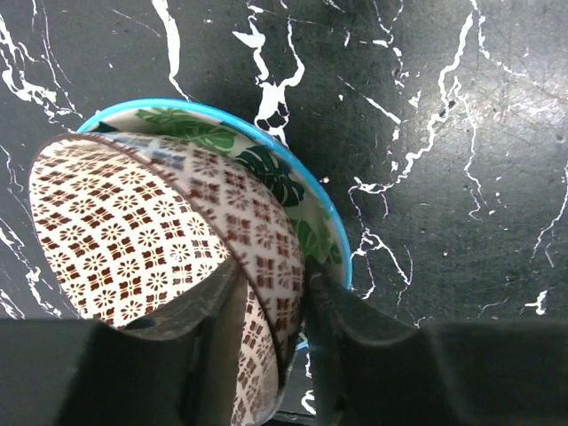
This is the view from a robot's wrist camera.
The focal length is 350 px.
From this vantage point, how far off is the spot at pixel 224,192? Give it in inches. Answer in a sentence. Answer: The estimated depth of the spot at pixel 224,192 from the camera is 4.3 in.
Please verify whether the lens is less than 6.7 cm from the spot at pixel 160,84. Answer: no
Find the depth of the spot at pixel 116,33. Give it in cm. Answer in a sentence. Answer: The spot at pixel 116,33 is at a depth of 15.5 cm.
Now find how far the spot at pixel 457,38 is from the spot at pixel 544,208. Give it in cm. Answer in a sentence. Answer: A string stretched from the spot at pixel 544,208 to the spot at pixel 457,38 would measure 8.2 cm.
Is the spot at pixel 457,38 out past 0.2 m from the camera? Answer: no
